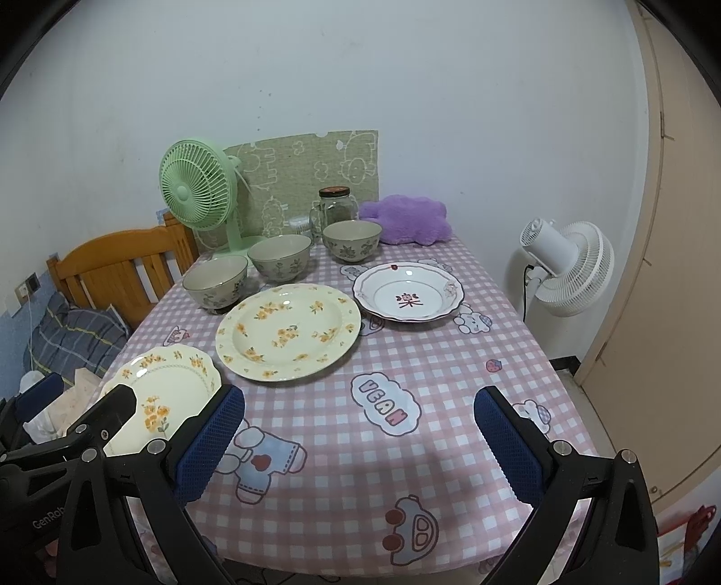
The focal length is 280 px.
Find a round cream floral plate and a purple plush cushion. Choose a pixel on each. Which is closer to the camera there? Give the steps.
Round cream floral plate: at (289, 332), depth ~ 40.3 cm
Purple plush cushion: at (409, 220), depth ~ 63.1 cm
Compare the depths: 40.3 < 63.1
Closer to the camera: round cream floral plate
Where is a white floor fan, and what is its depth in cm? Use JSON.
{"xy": [574, 257], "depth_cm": 55.9}
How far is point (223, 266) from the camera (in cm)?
48.8
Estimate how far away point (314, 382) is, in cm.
33.1
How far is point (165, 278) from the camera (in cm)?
77.9
